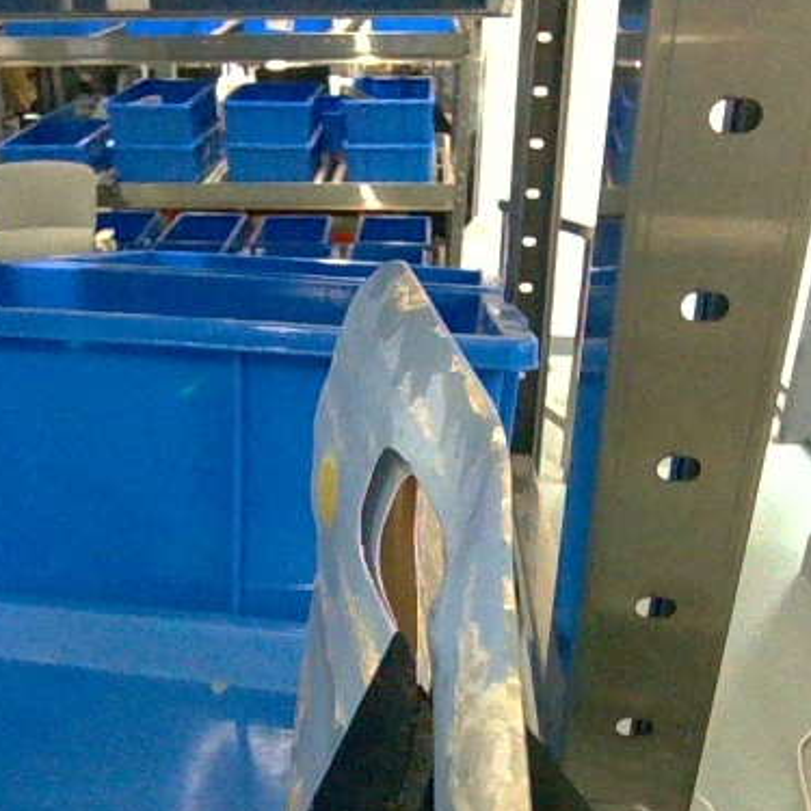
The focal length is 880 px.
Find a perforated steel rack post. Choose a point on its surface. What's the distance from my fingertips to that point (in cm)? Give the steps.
Where the fingertips would meet: at (427, 657), depth ≈ 10.1 cm
Perforated steel rack post: at (719, 355), depth ≈ 24.8 cm
Ahead = object depth - fingertip depth = 24.8 - 10.1 = 14.7 cm
Right of the fingertips ≈ 9.6 cm
Down from the fingertips ≈ -5.3 cm
Total distance = √(ahead² + right² + down²) = √(14.7² + 9.6² + (-5.3)²) = 18.3 cm
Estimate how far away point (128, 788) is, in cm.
37.3
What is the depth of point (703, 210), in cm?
23.3
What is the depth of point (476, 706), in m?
0.078
